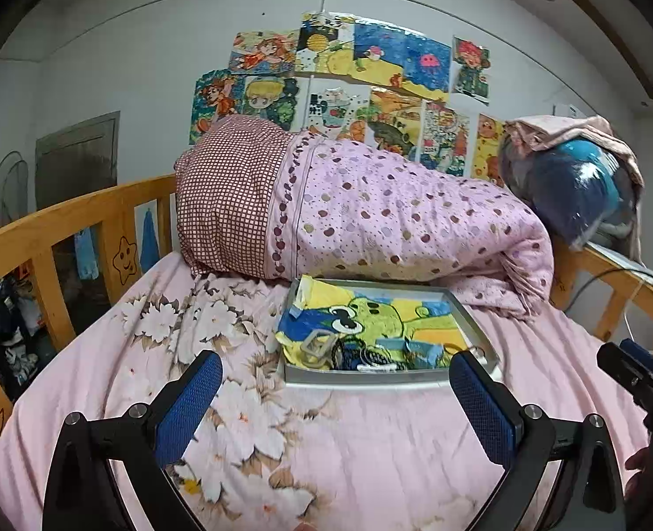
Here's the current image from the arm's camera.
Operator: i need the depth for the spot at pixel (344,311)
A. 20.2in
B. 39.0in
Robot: A
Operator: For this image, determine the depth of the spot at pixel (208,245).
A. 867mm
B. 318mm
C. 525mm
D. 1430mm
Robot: C
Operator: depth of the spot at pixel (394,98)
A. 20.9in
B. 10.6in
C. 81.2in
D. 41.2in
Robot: D
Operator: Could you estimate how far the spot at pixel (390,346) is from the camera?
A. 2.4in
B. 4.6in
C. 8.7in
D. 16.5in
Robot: D
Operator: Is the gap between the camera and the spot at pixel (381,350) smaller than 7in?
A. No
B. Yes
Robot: A
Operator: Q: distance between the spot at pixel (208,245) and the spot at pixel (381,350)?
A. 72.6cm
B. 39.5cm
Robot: B
